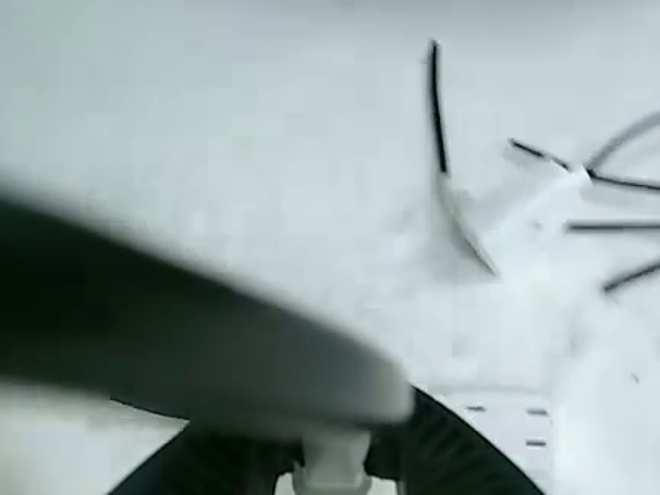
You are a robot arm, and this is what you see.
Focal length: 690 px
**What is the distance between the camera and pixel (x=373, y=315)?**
About 30.6 cm.

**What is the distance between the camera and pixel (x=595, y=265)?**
About 29.7 cm.

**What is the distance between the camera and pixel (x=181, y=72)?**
About 46.4 cm.

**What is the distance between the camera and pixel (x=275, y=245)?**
About 34.6 cm.

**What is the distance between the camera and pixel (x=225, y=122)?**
About 41.9 cm.

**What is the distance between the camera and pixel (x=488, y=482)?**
About 9.7 cm.

